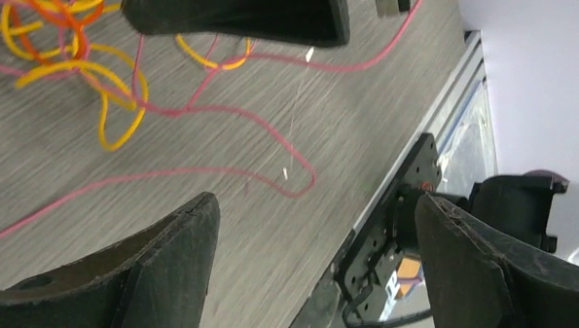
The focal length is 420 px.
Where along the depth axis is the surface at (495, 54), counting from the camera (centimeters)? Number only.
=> 56
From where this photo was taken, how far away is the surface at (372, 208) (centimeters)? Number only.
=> 38
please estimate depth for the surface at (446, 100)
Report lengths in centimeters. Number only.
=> 49
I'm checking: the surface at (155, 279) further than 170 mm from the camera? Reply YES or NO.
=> NO
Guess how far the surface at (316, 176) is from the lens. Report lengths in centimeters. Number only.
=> 31
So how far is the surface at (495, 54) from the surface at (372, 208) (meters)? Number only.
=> 0.34
